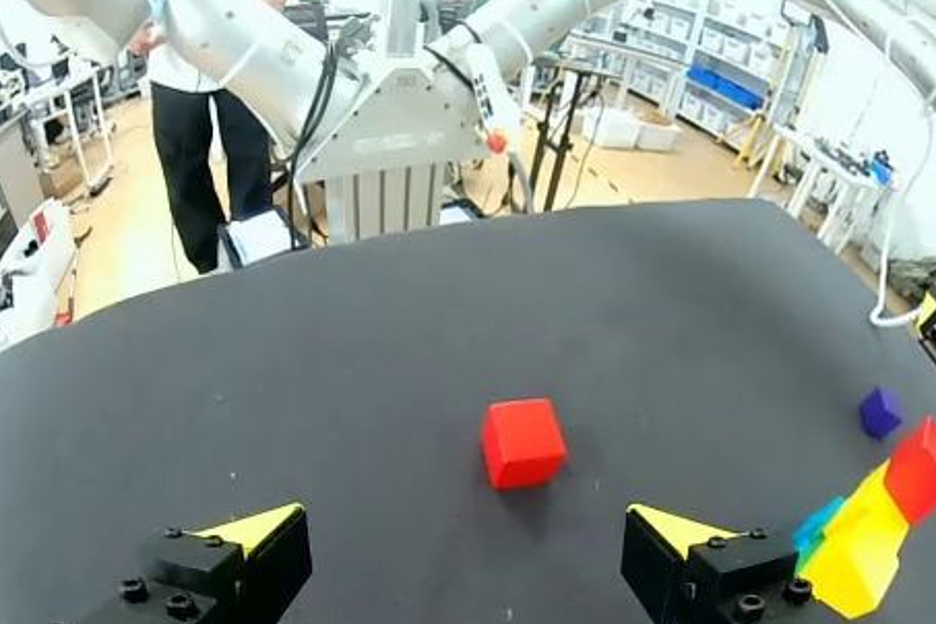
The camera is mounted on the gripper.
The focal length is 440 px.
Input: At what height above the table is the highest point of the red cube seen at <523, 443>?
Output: 0.029 m.
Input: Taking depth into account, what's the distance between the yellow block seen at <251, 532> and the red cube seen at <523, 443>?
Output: 0.127 m.
